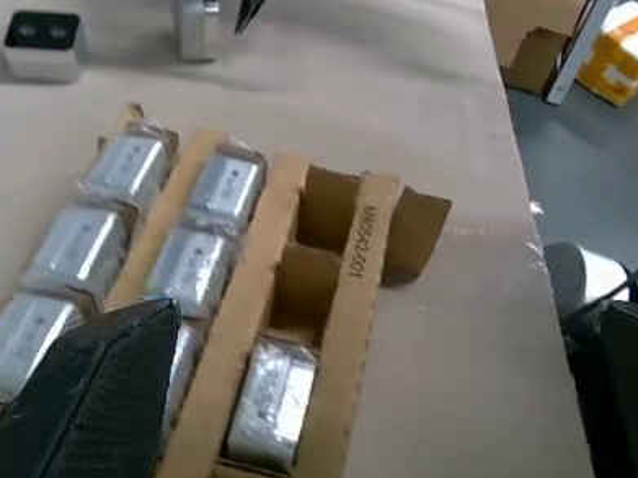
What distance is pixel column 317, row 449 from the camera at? Approximately 0.226 m
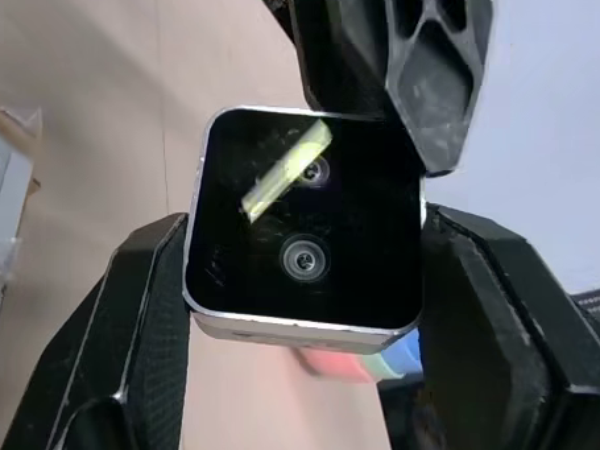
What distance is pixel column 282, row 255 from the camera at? Approximately 0.096 m
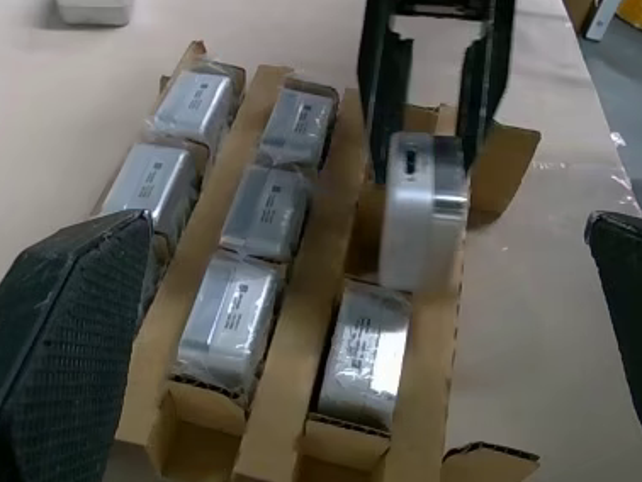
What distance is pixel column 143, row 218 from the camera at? Approximately 0.099 m
